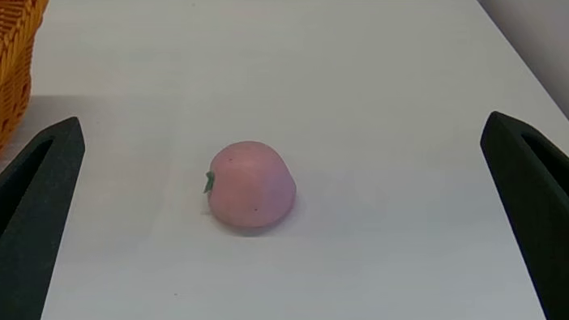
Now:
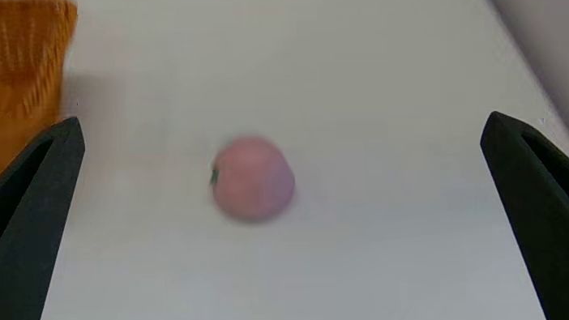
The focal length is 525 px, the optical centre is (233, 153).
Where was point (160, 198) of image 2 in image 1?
[153, 205]
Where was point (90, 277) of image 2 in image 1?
[74, 287]
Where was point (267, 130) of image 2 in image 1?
[267, 135]
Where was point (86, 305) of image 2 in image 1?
[69, 317]
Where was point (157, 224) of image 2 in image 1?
[149, 231]
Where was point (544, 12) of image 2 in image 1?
[550, 16]
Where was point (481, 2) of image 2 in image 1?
[484, 12]
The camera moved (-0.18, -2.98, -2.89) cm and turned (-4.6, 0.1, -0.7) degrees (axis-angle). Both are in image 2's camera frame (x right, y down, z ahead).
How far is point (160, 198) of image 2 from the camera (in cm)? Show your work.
In image 1: (153, 205)
Lens distortion: small
Corrected for the turn = (153, 205) rotated by (4.6, -0.1, 0.7) degrees = (152, 162)
Parallax in y = 162 - 198 = -36 px
Pixels from centre = 162 - 153 = 9 px
Depth = (focal length * move down - pixels from centre * move ahead) / parallax = (525 * (-2.98) - 9 * (-2.89)) / (-36) = (-1564.5 - (-26.01)) / (-36) = -1538.49 / (-36) = 42.7 cm
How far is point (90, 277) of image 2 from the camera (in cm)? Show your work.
In image 1: (74, 287)
Lens distortion: small
Corrected for the turn = (74, 287) rotated by (4.6, -0.1, 0.7) degrees = (74, 241)
Parallax in y = 241 - 277 = -36 px
Pixels from centre = 241 - 153 = 88 px
Depth = (focal length * move down - pixels from centre * move ahead) / parallax = (525 * (-2.98) - 88 * (-2.89)) / (-36) = (-1564.5 - (-254.32)) / (-36) = -1310.18 / (-36) = 36.4 cm
